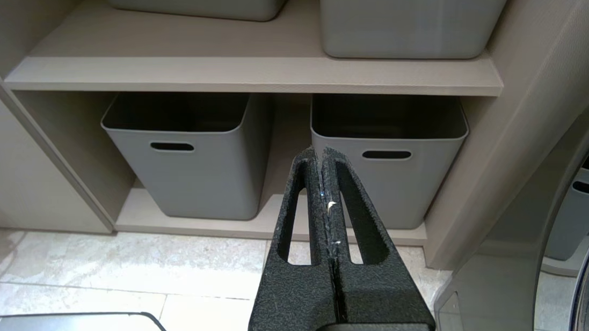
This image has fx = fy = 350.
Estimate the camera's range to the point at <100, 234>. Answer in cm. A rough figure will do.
82

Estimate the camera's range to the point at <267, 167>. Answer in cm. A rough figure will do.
87

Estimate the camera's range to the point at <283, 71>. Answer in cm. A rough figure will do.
49

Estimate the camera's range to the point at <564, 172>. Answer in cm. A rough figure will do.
34

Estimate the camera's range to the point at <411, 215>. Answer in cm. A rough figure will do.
71

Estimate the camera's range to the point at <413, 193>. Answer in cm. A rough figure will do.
65

